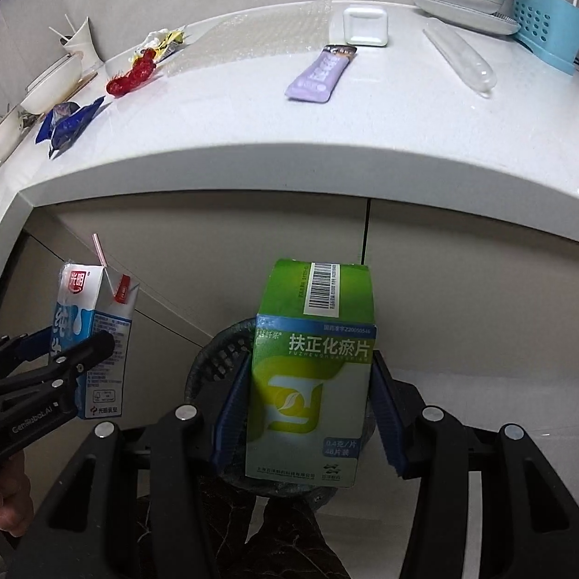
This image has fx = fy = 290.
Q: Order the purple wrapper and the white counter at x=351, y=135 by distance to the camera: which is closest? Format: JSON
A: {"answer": "white counter"}
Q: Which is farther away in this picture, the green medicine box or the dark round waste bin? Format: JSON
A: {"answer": "dark round waste bin"}
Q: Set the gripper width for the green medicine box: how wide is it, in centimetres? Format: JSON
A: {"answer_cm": 4.6}
